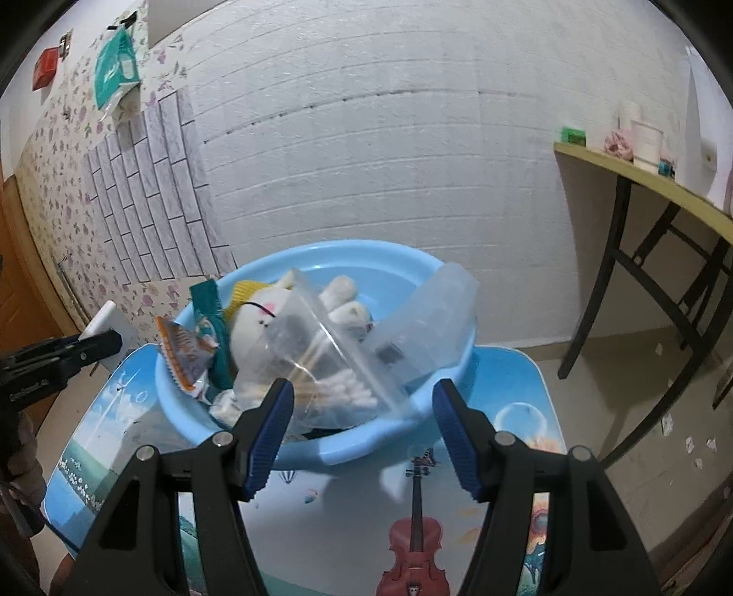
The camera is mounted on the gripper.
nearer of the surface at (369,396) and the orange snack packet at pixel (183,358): the surface at (369,396)
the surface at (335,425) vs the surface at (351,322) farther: the surface at (351,322)
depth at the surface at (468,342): 0.153 m
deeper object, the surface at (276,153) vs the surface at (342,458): the surface at (276,153)
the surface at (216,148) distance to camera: 0.556 m
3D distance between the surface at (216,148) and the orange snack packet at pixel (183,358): 0.640 m
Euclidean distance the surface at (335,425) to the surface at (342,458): 0.024 m
